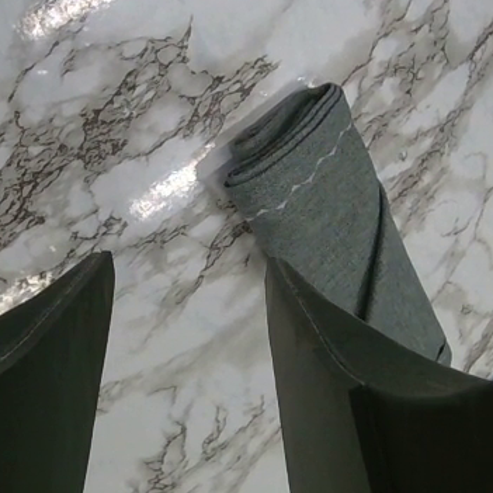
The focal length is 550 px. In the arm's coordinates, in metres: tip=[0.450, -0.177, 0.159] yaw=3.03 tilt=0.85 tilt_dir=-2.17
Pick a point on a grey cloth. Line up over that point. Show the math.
Grey cloth: pixel (304, 184)
Going straight down, the gripper lands at: (64, 202)
Gap right in the image ≈ 0.121 m
Gap up in the image ≈ 0.004 m
Image right, in the arm's axes = (cos(yaw), sin(yaw)) = (cos(3.03), sin(3.03)) = (-0.994, 0.111)
Image up, in the arm's axes = (-sin(yaw), cos(yaw)) = (-0.111, -0.994)
Move = gap right * image right + gap up * image up = 0.121 * (-0.994, 0.111) + 0.004 * (-0.111, -0.994) = (-0.121, 0.009) m
New position = tip + move = (0.450, -0.177) + (-0.121, 0.009) = (0.329, -0.168) m
Distance to move = sqrt((-0.121)^2 + 0.009^2) = 0.121 m
Lined up already (within 0.02 m)? 0.121 >= 0.02, so no
